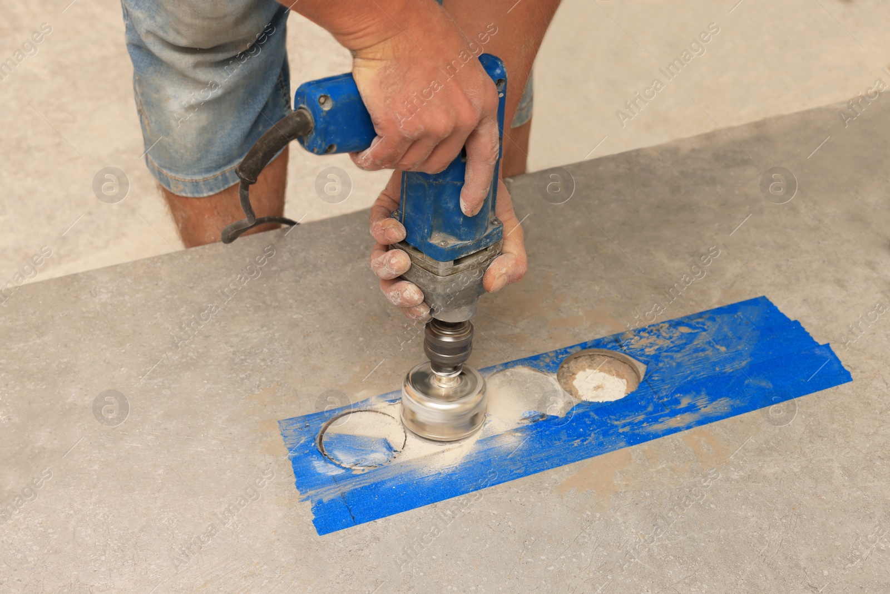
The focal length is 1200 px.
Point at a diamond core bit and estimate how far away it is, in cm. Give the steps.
Pixel: (444, 387)
Edges: (440, 441), (450, 322)
Size in the image = √((450 − 440)² + (441 − 322)²) = 119 px
Actual size ≈ 9.8 cm
Depth = focal length × actual size / size in the image = 1200 × 9.8 / 119 = 98.8 cm
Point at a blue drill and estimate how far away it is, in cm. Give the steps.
Pixel: (425, 243)
Edges: (329, 77), (481, 422)
Size in the image = √((481 − 329)² + (422 − 77)²) = 377 px
Actual size ≈ 29.1 cm
Depth = focal length × actual size / size in the image = 1200 × 29.1 / 377 = 92.6 cm
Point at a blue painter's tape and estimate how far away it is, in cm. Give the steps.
Pixel: (657, 408)
Edges: (301, 497), (826, 345)
Size in the image = √((826 − 301)² + (497 − 345)²) = 547 px
Actual size ≈ 47.0 cm
Depth = focal length × actual size / size in the image = 1200 × 47.0 / 547 = 103.1 cm
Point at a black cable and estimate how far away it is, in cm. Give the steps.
Pixel: (258, 164)
Edges: (228, 242), (301, 108)
Size in the image = √((301 − 228)² + (242 − 108)²) = 153 px
Actual size ≈ 11.1 cm
Depth = focal length × actual size / size in the image = 1200 × 11.1 / 153 = 87.1 cm
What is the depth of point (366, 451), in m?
0.996
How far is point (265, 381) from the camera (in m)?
1.049
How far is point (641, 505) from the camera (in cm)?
95.2
